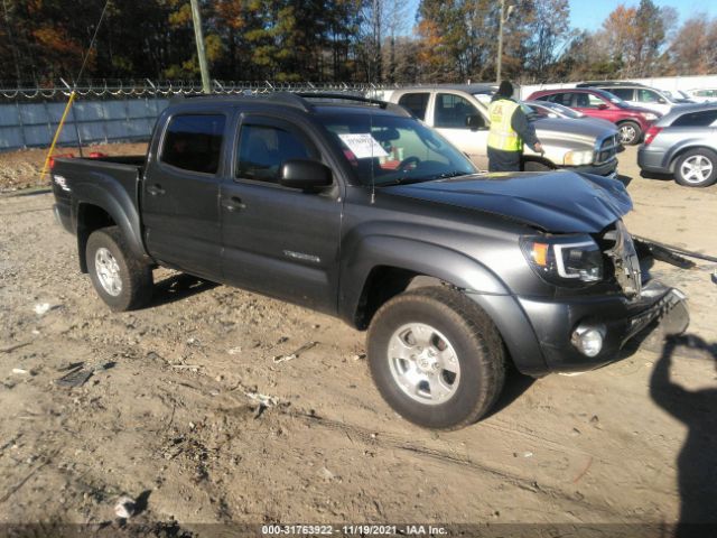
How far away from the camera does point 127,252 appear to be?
465 centimetres

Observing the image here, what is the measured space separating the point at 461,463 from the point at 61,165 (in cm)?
458

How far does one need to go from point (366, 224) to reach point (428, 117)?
6.45m

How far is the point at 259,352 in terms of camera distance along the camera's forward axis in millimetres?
4145

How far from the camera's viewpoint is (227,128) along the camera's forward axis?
3.87m

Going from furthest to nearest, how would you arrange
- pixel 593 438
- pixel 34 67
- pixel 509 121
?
pixel 34 67
pixel 509 121
pixel 593 438

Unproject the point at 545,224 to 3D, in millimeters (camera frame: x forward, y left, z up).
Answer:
(2775, -961, 228)

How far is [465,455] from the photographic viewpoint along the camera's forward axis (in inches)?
115

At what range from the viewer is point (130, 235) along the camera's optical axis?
4.53 metres

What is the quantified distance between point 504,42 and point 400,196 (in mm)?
65752

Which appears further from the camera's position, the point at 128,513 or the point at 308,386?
the point at 308,386

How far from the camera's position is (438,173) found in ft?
12.5

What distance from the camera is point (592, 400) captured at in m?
3.39

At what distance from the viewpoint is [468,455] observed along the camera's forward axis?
115 inches

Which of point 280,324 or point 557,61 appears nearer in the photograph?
point 280,324

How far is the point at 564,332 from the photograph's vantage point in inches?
105

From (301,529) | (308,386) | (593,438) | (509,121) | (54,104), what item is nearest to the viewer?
(301,529)

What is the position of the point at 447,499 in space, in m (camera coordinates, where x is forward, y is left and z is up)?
(2.60, -0.43, -1.11)

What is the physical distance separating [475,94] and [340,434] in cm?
708

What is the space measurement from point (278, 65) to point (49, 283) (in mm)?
42294

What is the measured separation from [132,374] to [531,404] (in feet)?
8.98

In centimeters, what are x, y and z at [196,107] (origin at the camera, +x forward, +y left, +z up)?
(417, 125, 125)

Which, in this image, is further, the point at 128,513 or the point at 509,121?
the point at 509,121
